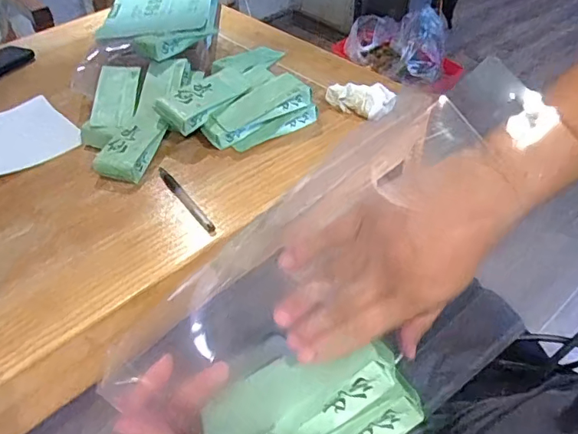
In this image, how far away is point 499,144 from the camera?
309 millimetres

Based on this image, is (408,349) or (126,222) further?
(126,222)

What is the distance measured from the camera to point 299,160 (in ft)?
2.136

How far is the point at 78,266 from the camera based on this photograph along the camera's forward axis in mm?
530

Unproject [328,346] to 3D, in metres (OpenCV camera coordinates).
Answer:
(0.026, 0.085, 0.324)

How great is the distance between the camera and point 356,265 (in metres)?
0.322

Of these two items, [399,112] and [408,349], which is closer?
[408,349]

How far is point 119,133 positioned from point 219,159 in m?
0.140

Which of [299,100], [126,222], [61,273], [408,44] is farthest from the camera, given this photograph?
[408,44]

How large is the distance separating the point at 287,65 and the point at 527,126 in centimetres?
58.9

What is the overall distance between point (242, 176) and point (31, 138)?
12.64 inches

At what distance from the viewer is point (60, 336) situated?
0.470m

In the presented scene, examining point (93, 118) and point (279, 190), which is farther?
point (93, 118)

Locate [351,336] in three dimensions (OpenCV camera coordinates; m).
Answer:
(0.040, 0.077, 0.318)

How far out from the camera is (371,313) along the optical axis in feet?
1.030

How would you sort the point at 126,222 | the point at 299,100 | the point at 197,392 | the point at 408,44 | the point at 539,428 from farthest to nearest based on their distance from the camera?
1. the point at 408,44
2. the point at 299,100
3. the point at 126,222
4. the point at 197,392
5. the point at 539,428

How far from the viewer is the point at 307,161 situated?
2.127 feet

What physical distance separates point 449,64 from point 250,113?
5.164ft

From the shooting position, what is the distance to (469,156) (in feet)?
1.038

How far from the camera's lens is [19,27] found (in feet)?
4.635

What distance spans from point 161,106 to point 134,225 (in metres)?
0.174

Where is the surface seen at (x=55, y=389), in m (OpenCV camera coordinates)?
(-0.232, 0.172, 0.490)

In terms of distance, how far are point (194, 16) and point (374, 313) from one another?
0.710m
